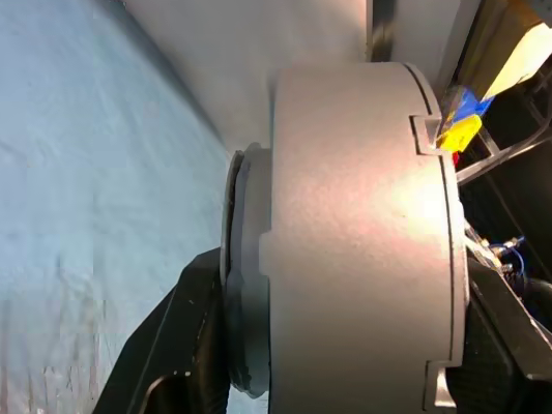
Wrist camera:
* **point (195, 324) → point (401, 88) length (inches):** 2.4
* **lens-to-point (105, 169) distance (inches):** 12.5
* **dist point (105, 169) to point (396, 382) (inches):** 11.9
